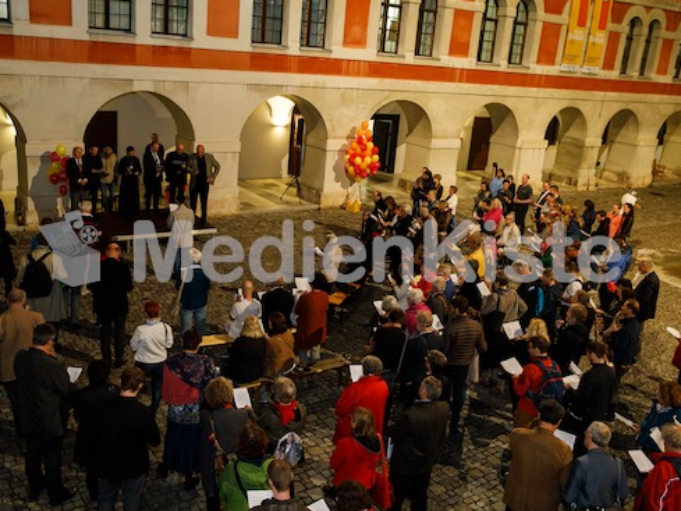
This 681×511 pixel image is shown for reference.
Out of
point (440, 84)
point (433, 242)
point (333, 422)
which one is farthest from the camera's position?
point (440, 84)

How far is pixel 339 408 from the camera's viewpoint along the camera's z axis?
22.9 feet

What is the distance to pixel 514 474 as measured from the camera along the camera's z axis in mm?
6140

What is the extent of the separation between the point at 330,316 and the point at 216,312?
2.05 m

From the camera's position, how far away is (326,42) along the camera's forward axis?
741 inches

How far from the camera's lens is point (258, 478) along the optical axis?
537 cm

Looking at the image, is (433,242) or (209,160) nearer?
(433,242)

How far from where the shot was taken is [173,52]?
16.4 meters

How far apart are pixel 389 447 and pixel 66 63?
483 inches

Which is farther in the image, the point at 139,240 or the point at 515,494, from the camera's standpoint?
the point at 139,240

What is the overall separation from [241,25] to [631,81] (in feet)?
54.7

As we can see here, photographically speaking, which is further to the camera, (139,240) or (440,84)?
(440,84)

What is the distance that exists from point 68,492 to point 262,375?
2.51m

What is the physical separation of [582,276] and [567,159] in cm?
1645

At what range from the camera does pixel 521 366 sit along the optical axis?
8.92m

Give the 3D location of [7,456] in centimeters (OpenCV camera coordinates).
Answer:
(-378, 228, 766)

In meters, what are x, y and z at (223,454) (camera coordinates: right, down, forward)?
(-1.12, 1.90, 6.48)

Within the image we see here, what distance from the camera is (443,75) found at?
21179mm

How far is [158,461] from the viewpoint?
7803 millimetres

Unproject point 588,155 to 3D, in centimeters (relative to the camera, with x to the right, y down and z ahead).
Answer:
(947, -383, 2614)

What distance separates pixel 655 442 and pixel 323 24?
49.0ft

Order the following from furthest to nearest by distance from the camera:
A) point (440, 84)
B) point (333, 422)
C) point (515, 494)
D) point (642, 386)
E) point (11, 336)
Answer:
1. point (440, 84)
2. point (642, 386)
3. point (333, 422)
4. point (11, 336)
5. point (515, 494)

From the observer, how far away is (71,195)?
1543 cm
